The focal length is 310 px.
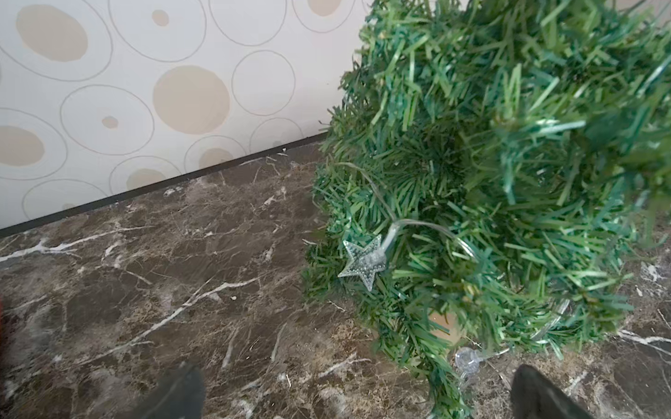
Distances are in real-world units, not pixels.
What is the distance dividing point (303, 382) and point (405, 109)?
12.05 inches

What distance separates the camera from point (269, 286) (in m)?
0.41

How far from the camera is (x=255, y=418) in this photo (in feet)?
1.07

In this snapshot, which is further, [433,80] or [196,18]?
[196,18]

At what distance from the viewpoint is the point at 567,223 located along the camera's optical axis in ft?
0.43

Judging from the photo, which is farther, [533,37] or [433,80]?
[433,80]

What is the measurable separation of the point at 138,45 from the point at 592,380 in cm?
66.7

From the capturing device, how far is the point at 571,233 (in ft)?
0.43

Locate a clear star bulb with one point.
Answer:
(361, 260)

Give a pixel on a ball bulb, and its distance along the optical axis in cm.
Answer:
(467, 358), 35.0 cm

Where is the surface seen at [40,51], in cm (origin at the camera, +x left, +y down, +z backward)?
(33.6, -17.0, -37.8)

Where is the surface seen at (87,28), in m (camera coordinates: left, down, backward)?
(0.287, -0.199, -0.380)

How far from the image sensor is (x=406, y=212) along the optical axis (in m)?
0.17

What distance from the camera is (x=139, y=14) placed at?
390 mm

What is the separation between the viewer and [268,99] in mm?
536

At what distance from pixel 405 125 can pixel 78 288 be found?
46.5cm

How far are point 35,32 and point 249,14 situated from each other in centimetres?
23.5

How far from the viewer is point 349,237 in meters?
0.17
